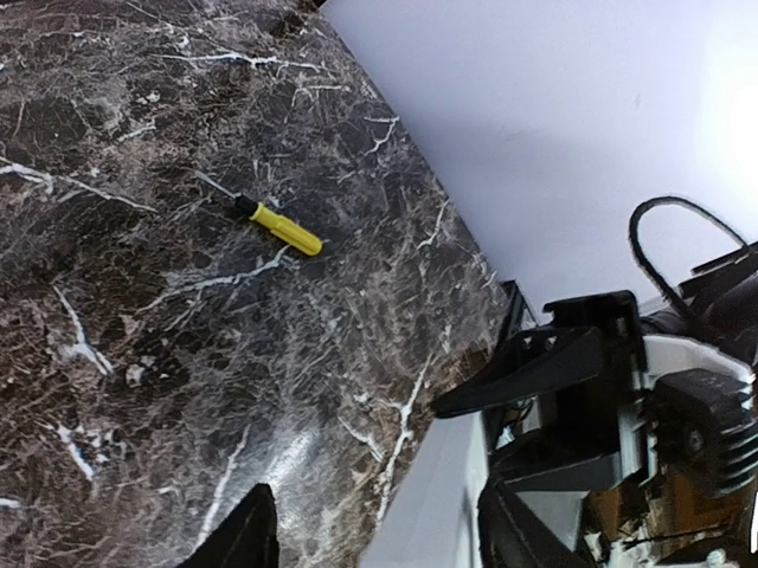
> whats the distance to the screwdriver seen at x=280, y=225 from the gripper fingers
A. 16.1 cm
B. 31.5 cm
C. 61.6 cm
B
